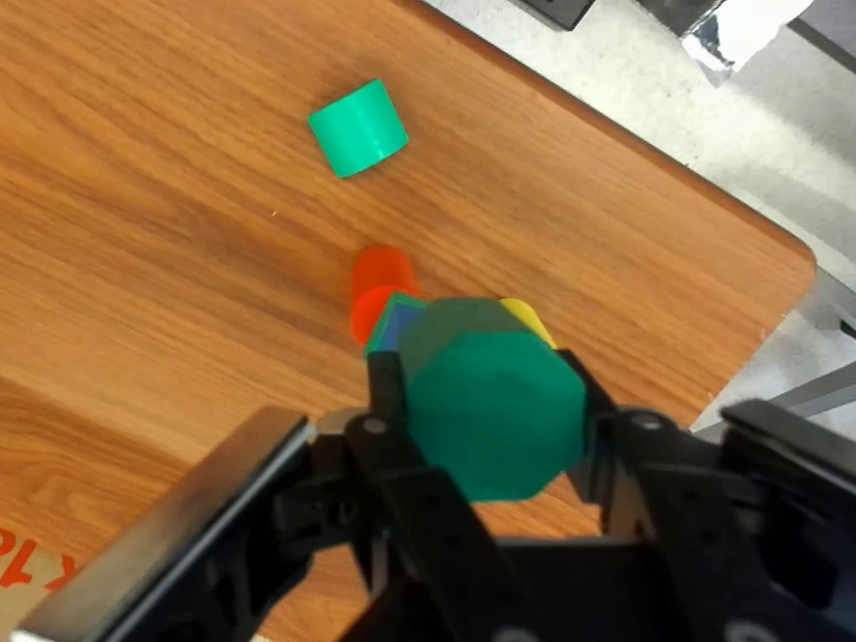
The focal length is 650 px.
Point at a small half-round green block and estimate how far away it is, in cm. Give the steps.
Location: (358, 127)
Edge pixels: (322, 150), (395, 111)
Apparent span = sqrt((395 - 322)**2 + (150 - 111)**2) = 83 px
Actual span ~ 3.6 cm
Depth = focal length * actual span / apparent span = 650 * 3.6 / 83 = 28.2 cm
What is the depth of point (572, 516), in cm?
38.6
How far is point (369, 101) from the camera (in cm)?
27.6
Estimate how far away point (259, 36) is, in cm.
28.5
